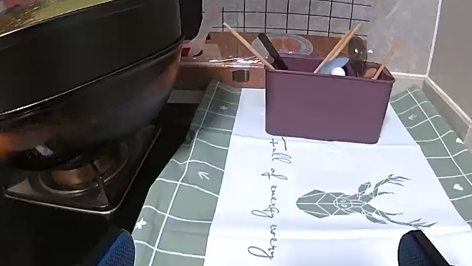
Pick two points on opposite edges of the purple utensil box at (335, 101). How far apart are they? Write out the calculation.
Physical size ≈ 18.2 cm
Opposite edges: (265, 93), (386, 107)
Size in pixels = √((386 − 265)² + (107 − 93)²) = 122 px
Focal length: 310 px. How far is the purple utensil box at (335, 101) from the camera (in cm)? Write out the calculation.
Distance from the camera = focal length × physical size ÷ size in pixels = 310 × 18.2 ÷ 122 = 46.2 cm
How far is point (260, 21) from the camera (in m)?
0.566
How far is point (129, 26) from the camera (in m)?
0.248
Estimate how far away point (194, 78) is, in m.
0.616
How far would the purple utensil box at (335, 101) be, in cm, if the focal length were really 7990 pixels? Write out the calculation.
Distance from the camera = focal length × physical size ÷ size in pixels = 7990 × 18.2 ÷ 122 = 1192.0 cm
